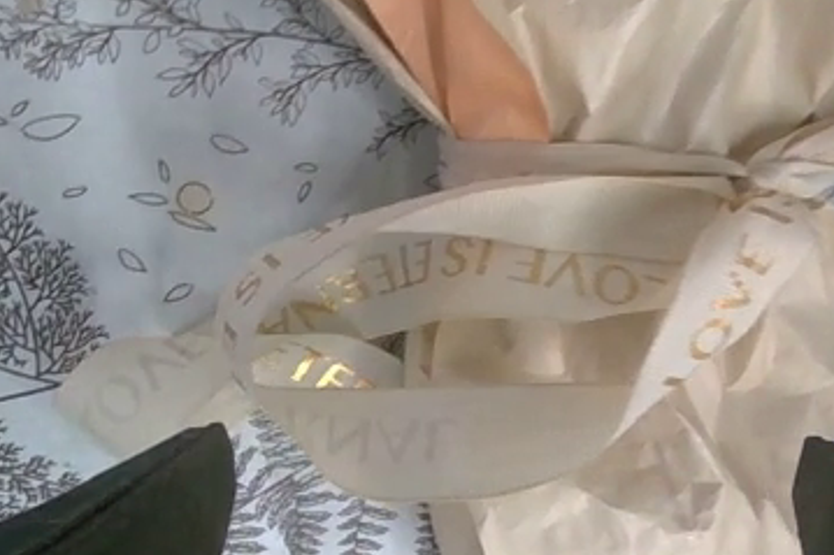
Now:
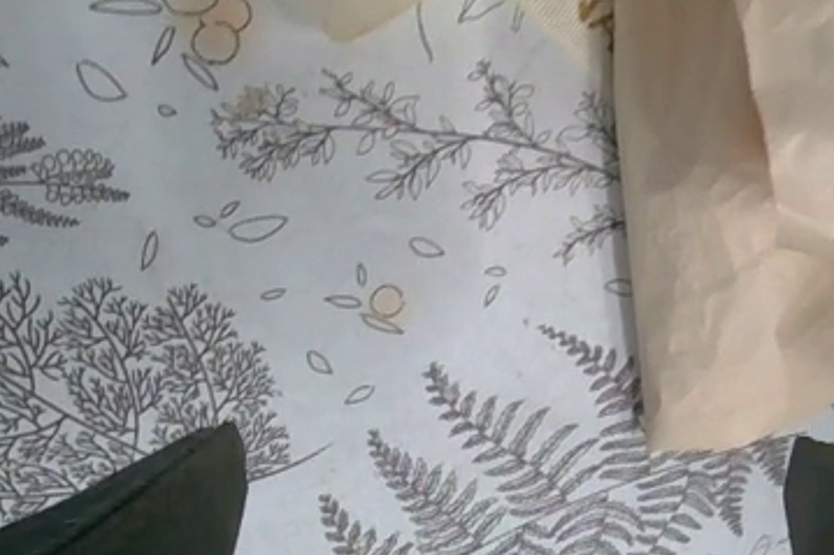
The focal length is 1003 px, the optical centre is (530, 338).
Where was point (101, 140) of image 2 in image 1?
out of view
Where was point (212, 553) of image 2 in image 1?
on the gripper
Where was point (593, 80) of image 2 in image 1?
out of view
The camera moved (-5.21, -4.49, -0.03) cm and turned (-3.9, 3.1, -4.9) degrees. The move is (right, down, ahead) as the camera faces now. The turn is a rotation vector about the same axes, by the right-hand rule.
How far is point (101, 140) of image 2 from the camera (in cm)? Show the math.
Match in image 1: out of view, so can't triangulate
Depth ≈ 17.9 cm
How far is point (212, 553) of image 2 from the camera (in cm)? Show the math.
Match in image 1: it moves with the camera, so can't triangulate
Depth ≈ 13.6 cm
